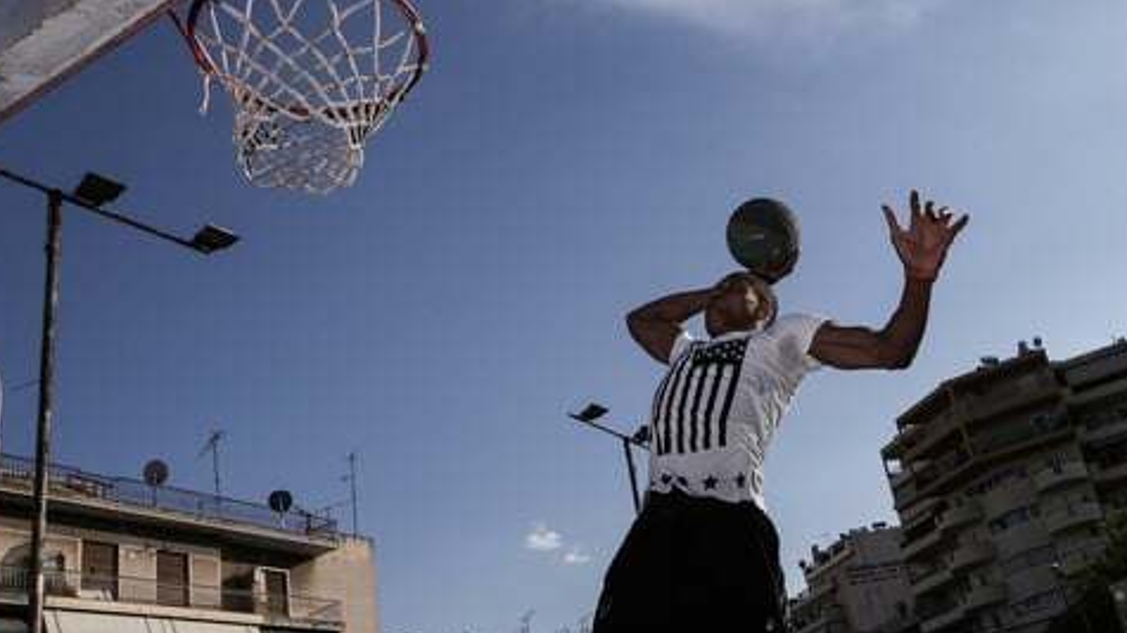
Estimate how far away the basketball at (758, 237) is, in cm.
387.9
